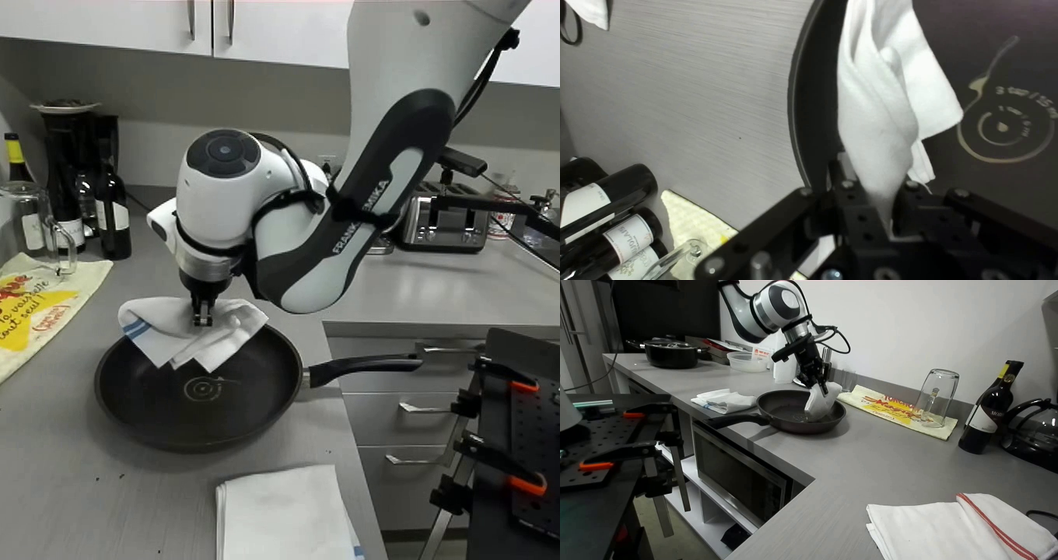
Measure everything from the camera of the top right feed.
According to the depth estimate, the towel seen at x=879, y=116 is 128 millimetres from the camera.
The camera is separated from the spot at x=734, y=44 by 345 millimetres.
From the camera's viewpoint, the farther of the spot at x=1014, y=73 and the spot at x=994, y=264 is the spot at x=1014, y=73.
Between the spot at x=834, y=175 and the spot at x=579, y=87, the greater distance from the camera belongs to the spot at x=579, y=87.
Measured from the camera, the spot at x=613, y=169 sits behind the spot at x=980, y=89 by 451 millimetres.
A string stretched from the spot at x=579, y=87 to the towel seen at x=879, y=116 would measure 717 millimetres.
